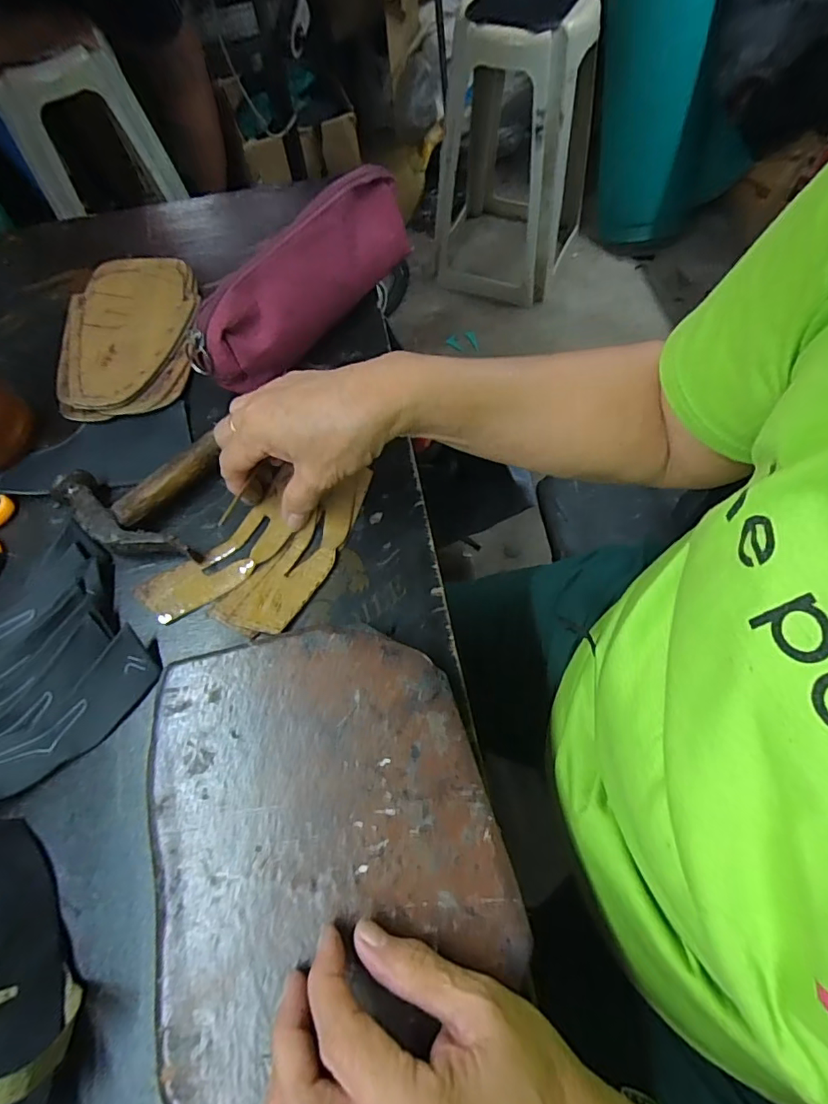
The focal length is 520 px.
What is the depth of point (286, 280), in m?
0.378
